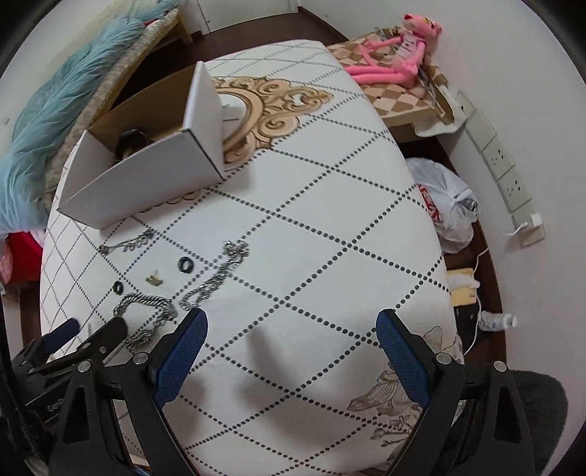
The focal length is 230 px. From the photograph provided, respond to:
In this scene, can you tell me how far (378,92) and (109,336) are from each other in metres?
0.729

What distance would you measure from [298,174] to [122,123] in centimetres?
22.9

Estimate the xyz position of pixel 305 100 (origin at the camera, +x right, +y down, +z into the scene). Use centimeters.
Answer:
(1.5, -16.0, 20.6)

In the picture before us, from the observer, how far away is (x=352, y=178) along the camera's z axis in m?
0.173

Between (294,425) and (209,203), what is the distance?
19.1 cm

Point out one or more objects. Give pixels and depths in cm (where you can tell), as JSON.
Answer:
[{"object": "plastic bag", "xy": [445, 205], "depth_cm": 41.7}, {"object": "thin chain", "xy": [216, 278]}, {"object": "bottle", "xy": [498, 321]}, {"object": "pink plush toy", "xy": [399, 48]}]

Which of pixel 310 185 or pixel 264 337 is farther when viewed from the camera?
pixel 310 185

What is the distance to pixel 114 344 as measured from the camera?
4.57 inches

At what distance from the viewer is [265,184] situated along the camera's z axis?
181mm

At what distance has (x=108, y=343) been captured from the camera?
0.109m

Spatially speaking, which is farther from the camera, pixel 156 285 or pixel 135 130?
pixel 135 130

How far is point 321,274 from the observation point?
0.156m

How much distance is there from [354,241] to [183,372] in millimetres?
135

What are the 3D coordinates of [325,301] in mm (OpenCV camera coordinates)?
(23, 36, 150)

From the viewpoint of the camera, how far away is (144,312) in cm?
16.3

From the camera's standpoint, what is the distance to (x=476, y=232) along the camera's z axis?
0.496 metres

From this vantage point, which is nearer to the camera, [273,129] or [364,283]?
[364,283]

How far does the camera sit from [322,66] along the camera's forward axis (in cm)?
22.5
